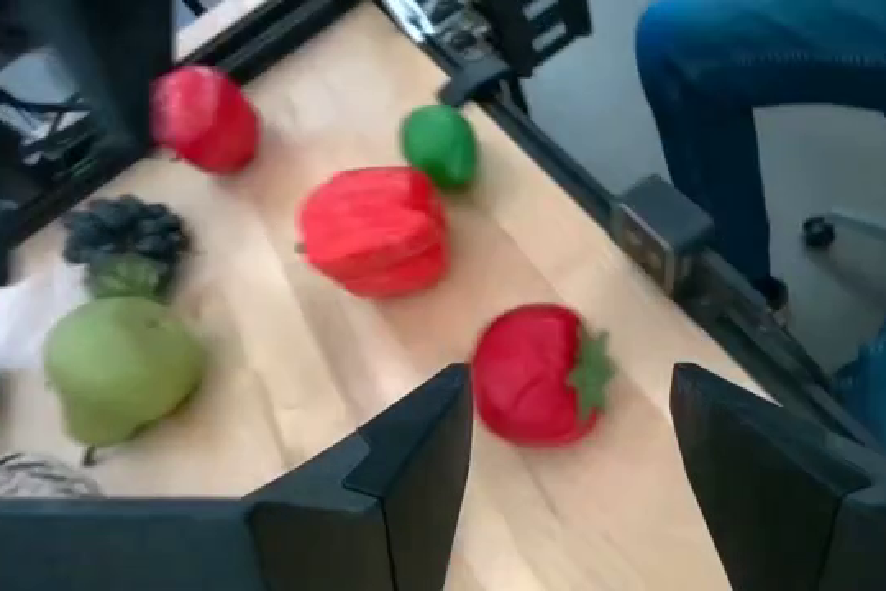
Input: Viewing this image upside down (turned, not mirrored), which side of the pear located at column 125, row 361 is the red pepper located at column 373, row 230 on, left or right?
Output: left
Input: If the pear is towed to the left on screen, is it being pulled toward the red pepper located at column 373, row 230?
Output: no
